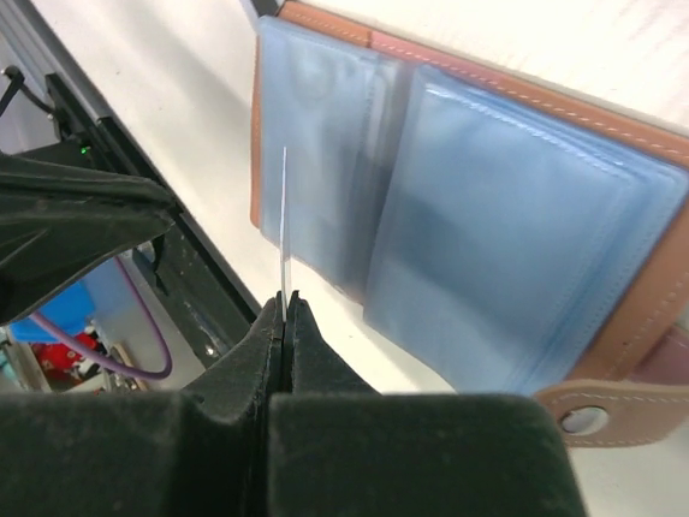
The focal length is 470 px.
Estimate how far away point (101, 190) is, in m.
0.154
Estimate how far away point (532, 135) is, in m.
0.107
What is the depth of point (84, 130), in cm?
38.8
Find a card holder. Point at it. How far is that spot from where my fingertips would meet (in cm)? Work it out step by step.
Where the fingertips would meet: pixel (289, 308), depth ≈ 14.9 cm
Card holder: pixel (523, 219), depth ≈ 11.7 cm
Ahead = object depth - fingertip depth = 11.7 - 14.9 = -3.2 cm
Right of the fingertips ≈ 6.0 cm
Down from the fingertips ≈ -2.6 cm
Straight-line distance = √(ahead² + right² + down²) = √((-3.2)² + 6.0² + (-2.6)²) = 7.3 cm
